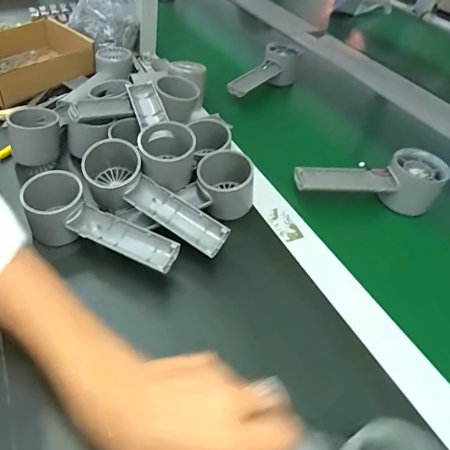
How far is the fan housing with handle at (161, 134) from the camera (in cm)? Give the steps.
Endpoints: (153, 84), (171, 191)
Actual size ~ 12.4 cm
Size in pixels = sqrt((171 - 153)**2 + (191 - 84)**2) = 109 px
Focal length ~ 400 px
Distance = focal length * actual size / size in pixels = 400 * 12.4 / 109 = 45.5 cm
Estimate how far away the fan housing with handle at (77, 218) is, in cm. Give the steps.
Endpoints: (25, 181), (166, 274)
Actual size ~ 15.8 cm
Size in pixels = sqrt((166 - 25)**2 + (274 - 181)**2) = 169 px
Distance = focal length * actual size / size in pixels = 400 * 15.8 / 169 = 37.4 cm
